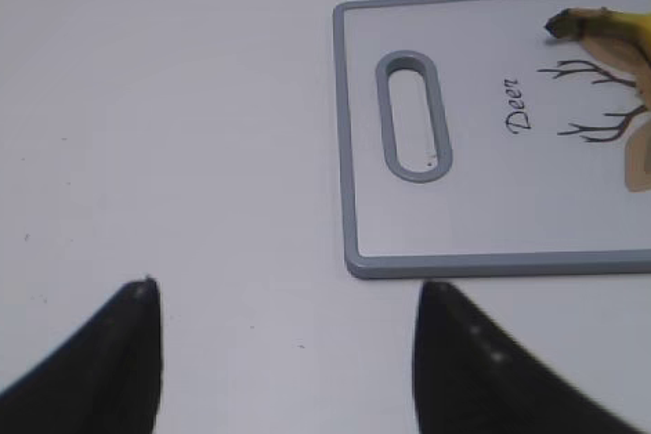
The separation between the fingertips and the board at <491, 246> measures 27.2 centimetres.
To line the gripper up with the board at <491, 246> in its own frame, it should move 11.4 centimetres to the right and 10.4 centimetres down.
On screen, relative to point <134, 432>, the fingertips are higher.
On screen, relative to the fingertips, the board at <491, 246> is higher.
